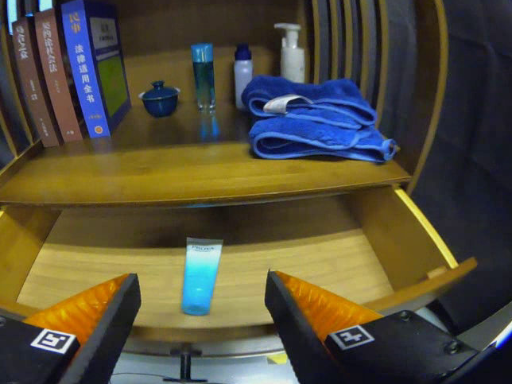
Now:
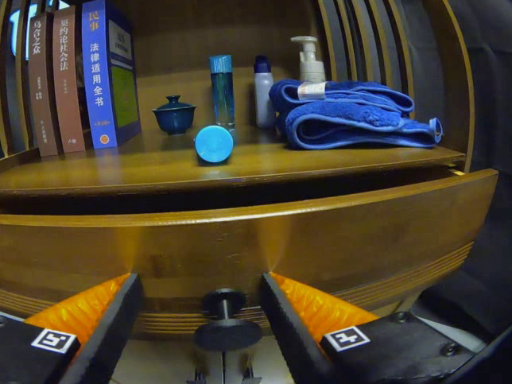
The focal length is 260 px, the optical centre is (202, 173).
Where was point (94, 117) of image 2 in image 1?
[87, 111]
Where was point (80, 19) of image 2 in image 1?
[61, 21]
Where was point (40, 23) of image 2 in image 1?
[23, 28]
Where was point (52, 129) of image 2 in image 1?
[51, 124]
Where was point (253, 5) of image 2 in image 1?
out of view
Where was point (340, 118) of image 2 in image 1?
[296, 136]
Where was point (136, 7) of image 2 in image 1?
out of view
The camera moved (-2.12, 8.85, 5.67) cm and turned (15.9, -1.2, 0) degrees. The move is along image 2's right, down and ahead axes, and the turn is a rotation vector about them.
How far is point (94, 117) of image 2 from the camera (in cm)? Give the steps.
In image 1: (87, 111)
Lens distortion: too large to triangulate
Depth by eye ≈ 34.5 cm
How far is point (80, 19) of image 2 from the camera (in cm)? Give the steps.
In image 1: (61, 21)
Lens distortion: too large to triangulate
Depth by eye ≈ 30.1 cm
